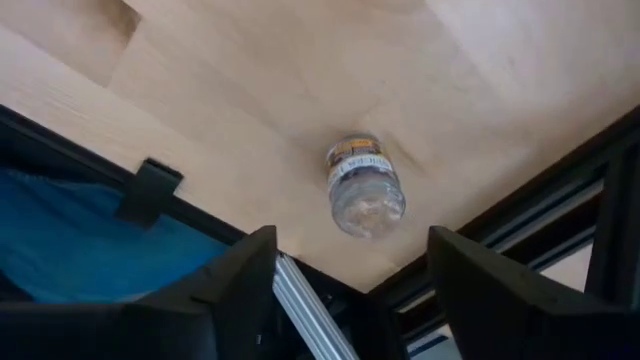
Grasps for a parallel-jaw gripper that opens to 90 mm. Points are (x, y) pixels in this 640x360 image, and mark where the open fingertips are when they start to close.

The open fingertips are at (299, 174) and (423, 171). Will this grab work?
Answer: Yes

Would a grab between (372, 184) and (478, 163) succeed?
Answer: No

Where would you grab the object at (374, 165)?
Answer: [[310, 194], [414, 167]]

